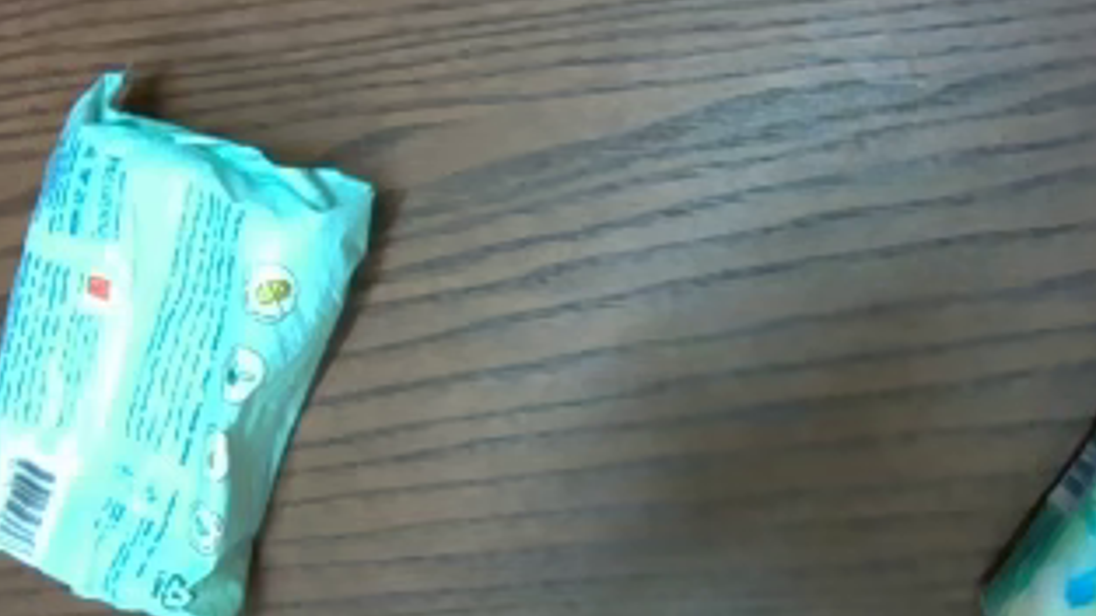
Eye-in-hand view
Operator: Do you know how wide the green packet at <197, 243> is?
Robot: About 6.9 centimetres
Operator: Next, the distance between the green packet at <197, 243> and the barcode at <33, 481>.
Robot: About 7.3 centimetres
Operator: i need the depth for the barcode at <33, 481>
Robot: About 26.5 centimetres
Operator: Give me the range from the camera to the green packet at <197, 243>.
Robot: About 24.1 centimetres
